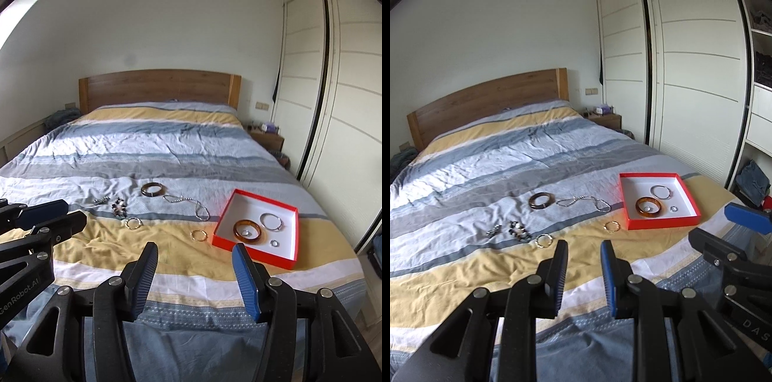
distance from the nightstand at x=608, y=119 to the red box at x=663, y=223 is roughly 1696 mm
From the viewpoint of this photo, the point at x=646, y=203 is 499 mm away.
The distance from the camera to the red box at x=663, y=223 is 406 mm.
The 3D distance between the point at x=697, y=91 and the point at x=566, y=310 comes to 1447 mm.
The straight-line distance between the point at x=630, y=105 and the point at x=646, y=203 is 1572 mm.
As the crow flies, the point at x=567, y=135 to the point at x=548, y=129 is 252 mm.
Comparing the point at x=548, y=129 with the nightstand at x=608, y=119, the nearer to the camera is the point at x=548, y=129.
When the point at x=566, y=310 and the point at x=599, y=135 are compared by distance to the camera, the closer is the point at x=566, y=310.
